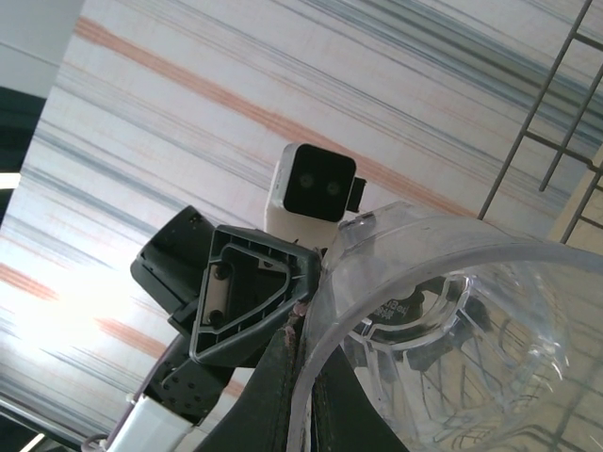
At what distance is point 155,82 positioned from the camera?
697 mm

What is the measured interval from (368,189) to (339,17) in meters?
0.31

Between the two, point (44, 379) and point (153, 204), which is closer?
point (153, 204)

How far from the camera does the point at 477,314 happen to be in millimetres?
151

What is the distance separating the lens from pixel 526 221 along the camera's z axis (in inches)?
26.76

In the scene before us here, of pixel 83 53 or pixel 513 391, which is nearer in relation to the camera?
pixel 513 391

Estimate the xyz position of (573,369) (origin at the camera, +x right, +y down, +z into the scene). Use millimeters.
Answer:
(93, 50, 125)

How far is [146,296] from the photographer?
2.477 ft

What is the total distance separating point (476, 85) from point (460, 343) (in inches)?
24.98

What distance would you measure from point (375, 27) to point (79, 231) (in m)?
0.69

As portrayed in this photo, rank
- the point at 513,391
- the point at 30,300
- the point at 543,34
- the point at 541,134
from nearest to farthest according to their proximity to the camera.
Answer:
the point at 513,391 < the point at 543,34 < the point at 541,134 < the point at 30,300

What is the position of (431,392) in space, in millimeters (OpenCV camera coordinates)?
(54, 69, 151)

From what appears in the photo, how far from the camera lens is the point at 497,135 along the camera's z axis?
665 mm

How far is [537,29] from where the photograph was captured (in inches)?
20.68

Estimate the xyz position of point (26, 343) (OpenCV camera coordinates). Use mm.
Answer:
(-583, 256, 787)

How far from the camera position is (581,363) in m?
0.12

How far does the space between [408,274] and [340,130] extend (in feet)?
2.12

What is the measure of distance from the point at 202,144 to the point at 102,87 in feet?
0.72

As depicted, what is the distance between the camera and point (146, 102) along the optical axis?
27.70 inches

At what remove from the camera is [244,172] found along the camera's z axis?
711 mm

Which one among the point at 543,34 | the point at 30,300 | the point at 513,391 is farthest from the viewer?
the point at 30,300

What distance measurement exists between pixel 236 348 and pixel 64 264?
0.75 m

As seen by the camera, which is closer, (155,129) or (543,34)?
(543,34)
